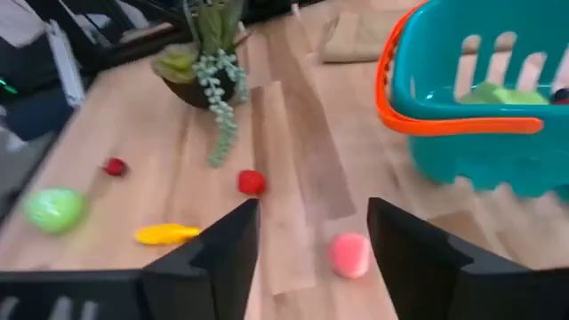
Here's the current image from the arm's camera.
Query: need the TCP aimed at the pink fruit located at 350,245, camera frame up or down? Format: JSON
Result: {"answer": "down"}
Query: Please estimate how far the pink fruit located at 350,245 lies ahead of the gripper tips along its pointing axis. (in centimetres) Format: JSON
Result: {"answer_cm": 6.7}
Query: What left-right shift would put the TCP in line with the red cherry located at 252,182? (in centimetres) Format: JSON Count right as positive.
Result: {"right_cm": -4.7}
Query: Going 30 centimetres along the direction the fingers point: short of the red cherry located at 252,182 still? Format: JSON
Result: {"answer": false}
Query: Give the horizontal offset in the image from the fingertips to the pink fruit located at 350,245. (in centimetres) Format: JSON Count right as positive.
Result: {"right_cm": 3.0}
